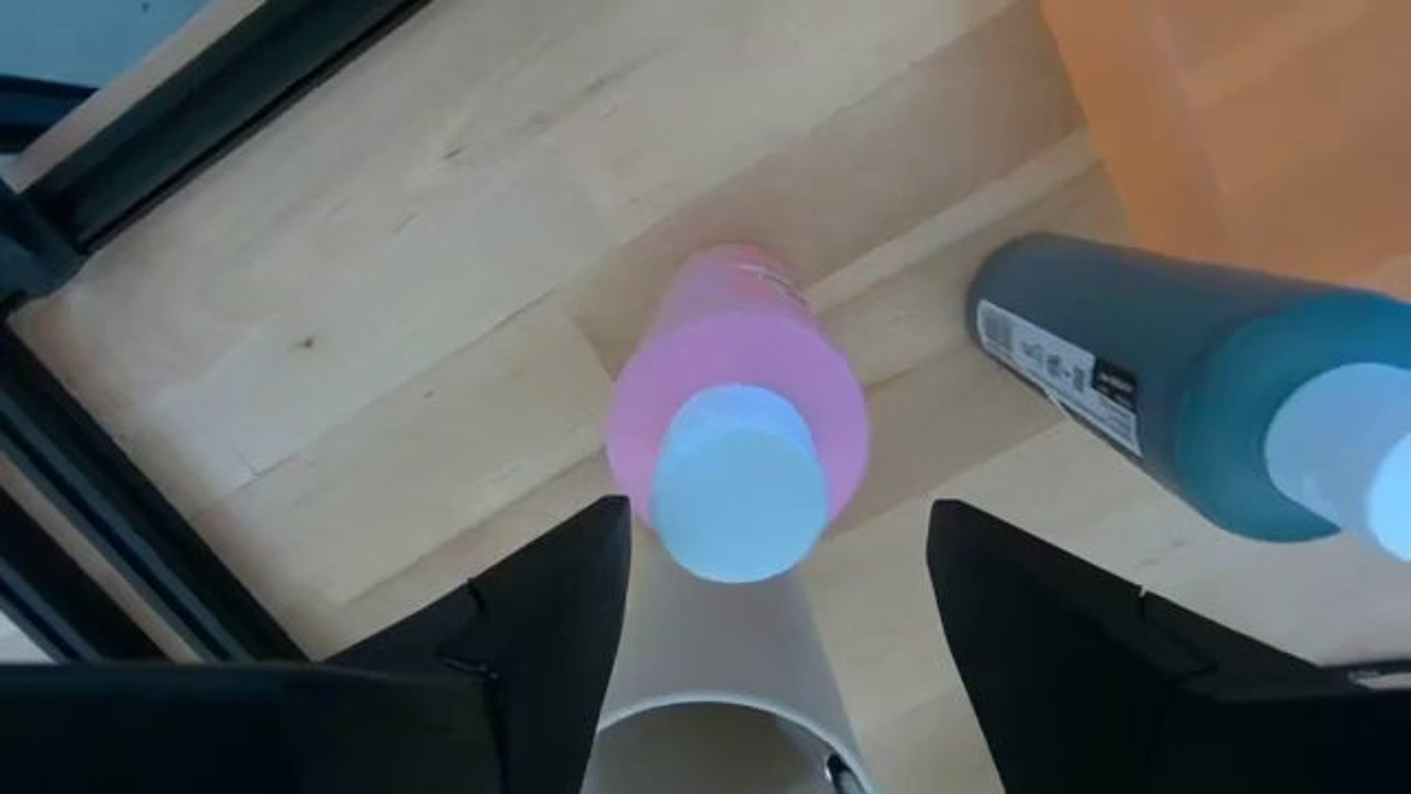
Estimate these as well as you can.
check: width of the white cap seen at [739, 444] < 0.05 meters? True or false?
true
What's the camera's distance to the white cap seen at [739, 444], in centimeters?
10 centimeters
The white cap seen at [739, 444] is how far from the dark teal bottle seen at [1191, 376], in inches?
4 inches
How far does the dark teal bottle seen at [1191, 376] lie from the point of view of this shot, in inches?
5 inches
